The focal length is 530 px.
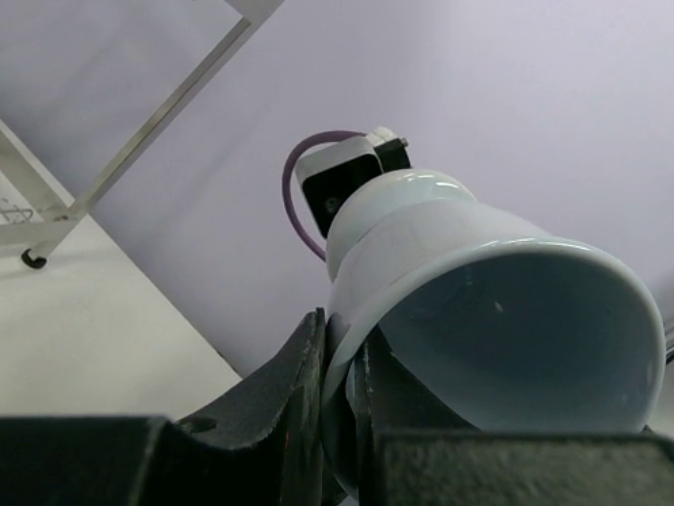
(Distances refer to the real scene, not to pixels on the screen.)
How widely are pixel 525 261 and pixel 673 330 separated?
0.634 metres

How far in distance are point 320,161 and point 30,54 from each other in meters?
0.670

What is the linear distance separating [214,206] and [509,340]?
2.068 ft

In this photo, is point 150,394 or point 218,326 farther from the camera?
point 218,326

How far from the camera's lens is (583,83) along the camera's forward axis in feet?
2.158

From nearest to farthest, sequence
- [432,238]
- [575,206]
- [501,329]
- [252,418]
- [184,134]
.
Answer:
[252,418], [432,238], [501,329], [575,206], [184,134]

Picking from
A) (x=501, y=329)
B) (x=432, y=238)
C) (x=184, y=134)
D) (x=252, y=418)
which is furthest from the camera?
(x=184, y=134)

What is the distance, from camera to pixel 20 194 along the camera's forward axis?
61.5cm

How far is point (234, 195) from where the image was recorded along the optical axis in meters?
0.745

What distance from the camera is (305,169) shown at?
271 mm

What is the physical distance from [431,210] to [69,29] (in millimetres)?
761

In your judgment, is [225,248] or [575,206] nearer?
[575,206]

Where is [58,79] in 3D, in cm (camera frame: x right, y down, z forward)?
(-38.4, -24.0, 74.9)

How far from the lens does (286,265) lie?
75.3 centimetres

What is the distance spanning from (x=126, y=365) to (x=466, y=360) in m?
0.486

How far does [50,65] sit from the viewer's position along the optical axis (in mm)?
747

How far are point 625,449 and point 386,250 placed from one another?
0.105 meters

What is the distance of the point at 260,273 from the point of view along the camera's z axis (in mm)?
759

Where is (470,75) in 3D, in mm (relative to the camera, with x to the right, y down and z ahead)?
(172, -229, 676)

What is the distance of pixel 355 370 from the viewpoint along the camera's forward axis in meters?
0.100

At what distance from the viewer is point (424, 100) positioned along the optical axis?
0.689 meters

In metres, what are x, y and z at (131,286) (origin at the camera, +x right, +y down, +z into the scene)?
(-0.260, 0.042, 0.685)

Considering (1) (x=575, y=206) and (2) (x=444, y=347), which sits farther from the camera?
(1) (x=575, y=206)
